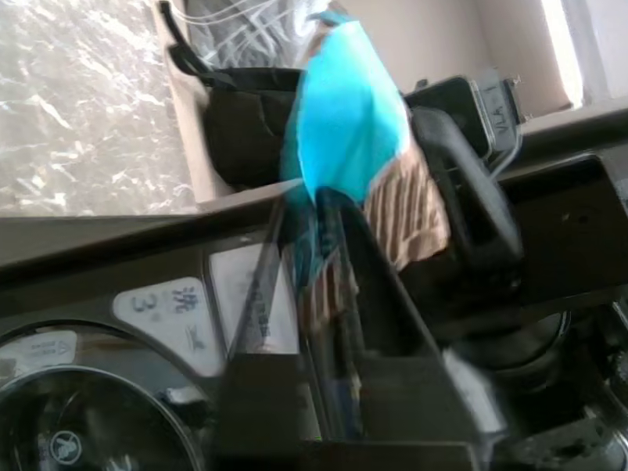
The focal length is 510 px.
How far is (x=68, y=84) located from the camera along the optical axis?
1.525ft

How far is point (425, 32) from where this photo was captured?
3.472 feet

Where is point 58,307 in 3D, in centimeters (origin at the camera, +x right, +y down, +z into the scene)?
(-40.8, 11.4, 77.5)

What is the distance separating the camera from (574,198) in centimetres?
18.0

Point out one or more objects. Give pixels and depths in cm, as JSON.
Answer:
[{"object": "scrap", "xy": [349, 132], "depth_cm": 11.1}]

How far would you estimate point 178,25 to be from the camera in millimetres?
811

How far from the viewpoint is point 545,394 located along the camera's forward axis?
27.0 cm

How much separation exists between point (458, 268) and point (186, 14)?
0.871m

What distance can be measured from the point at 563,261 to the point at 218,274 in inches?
23.74

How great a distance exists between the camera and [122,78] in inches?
23.18

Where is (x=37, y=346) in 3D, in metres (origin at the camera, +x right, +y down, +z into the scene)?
(-0.435, 0.176, 0.764)

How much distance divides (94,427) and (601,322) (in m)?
0.784

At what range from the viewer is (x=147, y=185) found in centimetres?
58.7

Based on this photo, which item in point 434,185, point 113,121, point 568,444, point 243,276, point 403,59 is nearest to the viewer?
point 434,185

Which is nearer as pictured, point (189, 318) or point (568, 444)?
point (568, 444)

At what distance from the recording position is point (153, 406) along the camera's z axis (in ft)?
2.534

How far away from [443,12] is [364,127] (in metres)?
1.070

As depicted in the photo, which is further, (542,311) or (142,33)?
(142,33)
